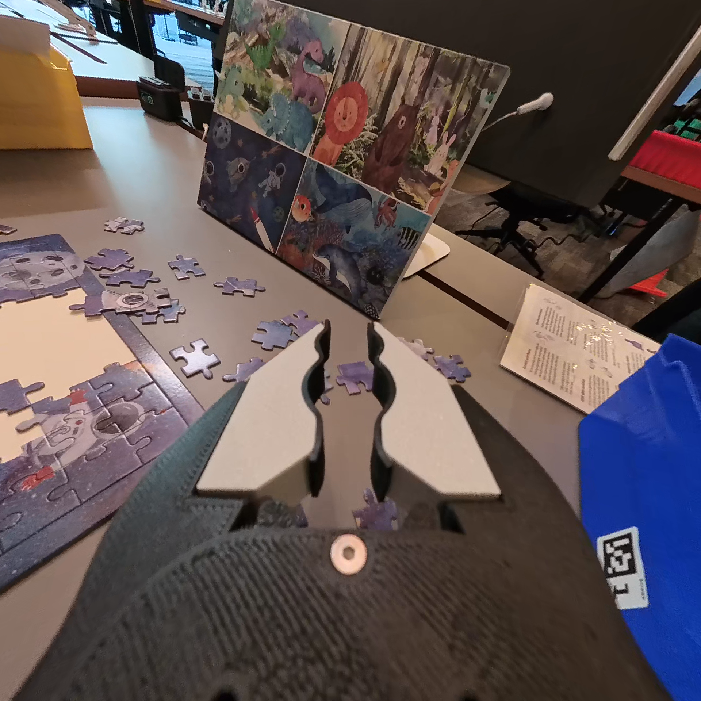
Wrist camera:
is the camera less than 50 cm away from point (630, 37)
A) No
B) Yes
B
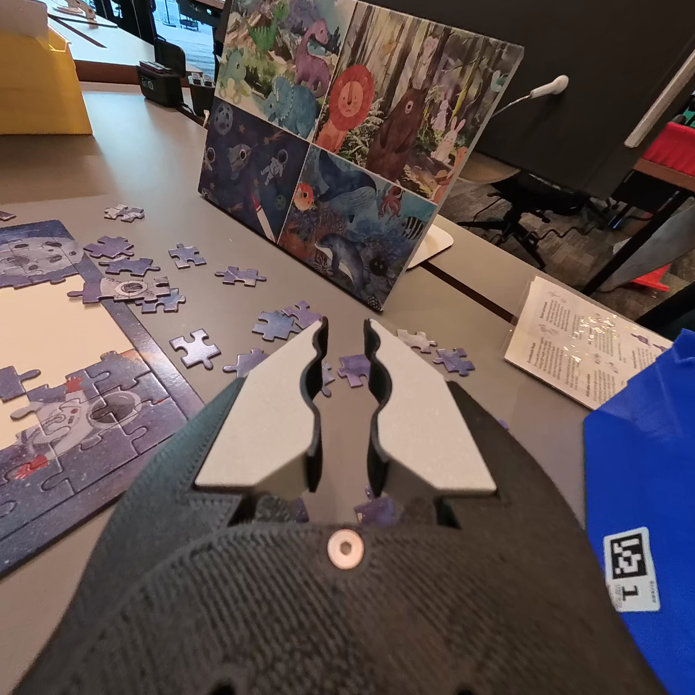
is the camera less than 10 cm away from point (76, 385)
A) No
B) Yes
A
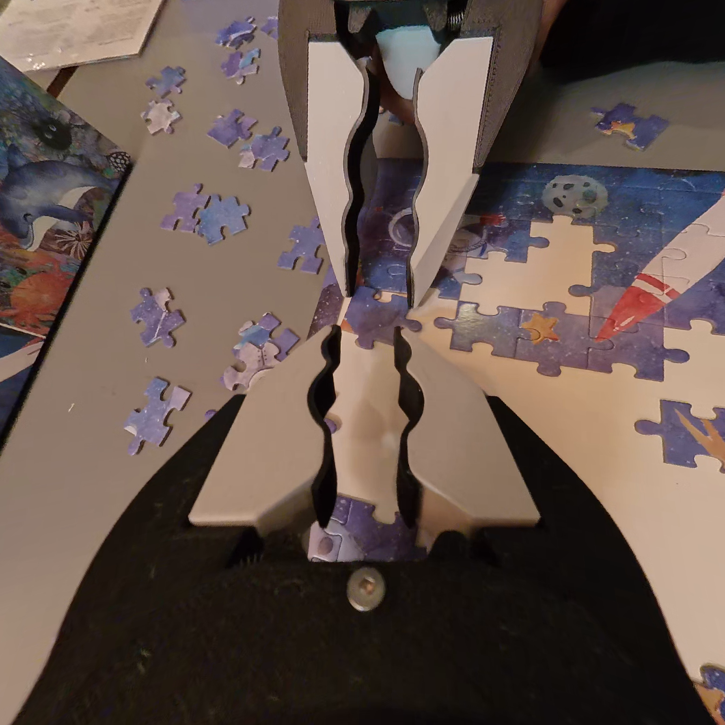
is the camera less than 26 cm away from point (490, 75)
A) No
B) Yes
B
